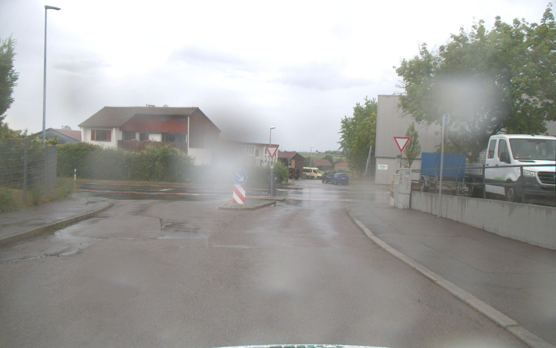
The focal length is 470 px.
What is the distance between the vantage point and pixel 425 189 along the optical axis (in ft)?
62.4

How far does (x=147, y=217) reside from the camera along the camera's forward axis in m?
15.0

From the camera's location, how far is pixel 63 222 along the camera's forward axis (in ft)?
39.4

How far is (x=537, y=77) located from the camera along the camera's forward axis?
1876 centimetres

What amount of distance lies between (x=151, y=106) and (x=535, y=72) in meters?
51.5

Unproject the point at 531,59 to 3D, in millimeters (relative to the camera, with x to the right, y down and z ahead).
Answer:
(10954, -4704, 20595)

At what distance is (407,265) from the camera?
792 cm

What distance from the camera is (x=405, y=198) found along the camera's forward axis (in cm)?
1899

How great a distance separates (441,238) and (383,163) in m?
49.5

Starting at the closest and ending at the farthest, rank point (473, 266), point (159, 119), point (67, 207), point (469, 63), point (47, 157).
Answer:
1. point (473, 266)
2. point (67, 207)
3. point (47, 157)
4. point (469, 63)
5. point (159, 119)

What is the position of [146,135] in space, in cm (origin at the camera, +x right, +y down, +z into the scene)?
(-1644, -414, 5645)

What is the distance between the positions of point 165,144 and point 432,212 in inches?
1736

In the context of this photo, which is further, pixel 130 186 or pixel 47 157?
pixel 130 186

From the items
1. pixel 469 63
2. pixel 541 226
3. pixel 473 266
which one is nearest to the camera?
pixel 473 266

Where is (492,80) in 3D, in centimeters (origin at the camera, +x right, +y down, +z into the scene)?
(880, -362, 1960)

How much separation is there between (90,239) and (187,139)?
159 feet

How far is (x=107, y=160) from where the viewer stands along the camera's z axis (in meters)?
48.0

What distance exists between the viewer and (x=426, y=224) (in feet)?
42.7

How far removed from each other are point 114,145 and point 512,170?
50.0m

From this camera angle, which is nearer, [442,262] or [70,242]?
[442,262]

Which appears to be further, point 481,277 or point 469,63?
point 469,63

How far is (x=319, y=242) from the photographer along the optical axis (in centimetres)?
1028

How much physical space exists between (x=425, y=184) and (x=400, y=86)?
8135mm
